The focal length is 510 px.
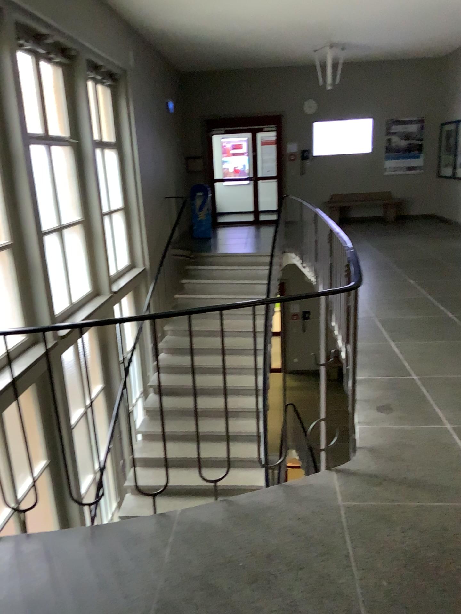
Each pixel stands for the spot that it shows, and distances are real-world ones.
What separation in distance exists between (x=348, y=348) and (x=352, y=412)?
0.52 m

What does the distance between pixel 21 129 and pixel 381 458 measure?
3638 millimetres

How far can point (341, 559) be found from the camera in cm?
194

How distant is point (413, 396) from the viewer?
3246 mm

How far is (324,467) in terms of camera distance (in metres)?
2.51

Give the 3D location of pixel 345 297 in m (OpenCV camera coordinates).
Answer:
(0.79, -0.02, 3.45)

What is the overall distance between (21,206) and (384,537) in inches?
144

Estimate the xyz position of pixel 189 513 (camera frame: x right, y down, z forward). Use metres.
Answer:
(-0.17, 0.94, 2.23)

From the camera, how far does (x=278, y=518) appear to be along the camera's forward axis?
2.18m

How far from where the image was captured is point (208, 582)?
73.1 inches

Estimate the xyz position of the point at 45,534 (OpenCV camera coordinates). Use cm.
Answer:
(-77, 98, 213)

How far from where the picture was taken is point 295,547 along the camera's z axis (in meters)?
2.01

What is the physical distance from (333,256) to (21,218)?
2637mm

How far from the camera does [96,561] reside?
6.50ft

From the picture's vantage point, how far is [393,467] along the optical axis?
2.49 meters

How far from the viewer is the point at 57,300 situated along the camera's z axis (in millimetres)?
4730
